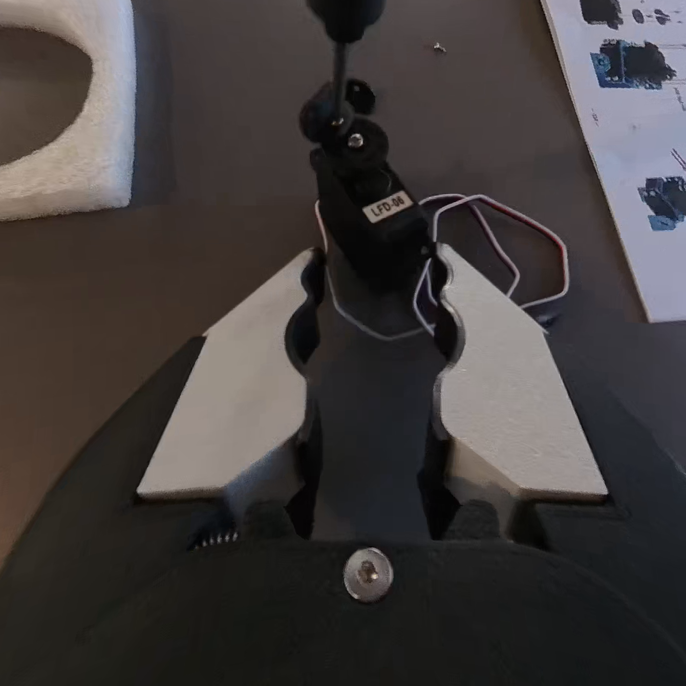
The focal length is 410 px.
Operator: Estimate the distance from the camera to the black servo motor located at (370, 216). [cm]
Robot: 12.0 centimetres.
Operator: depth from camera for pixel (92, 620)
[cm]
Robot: 5.7 centimetres.
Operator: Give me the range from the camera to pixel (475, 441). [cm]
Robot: 7.1 centimetres.
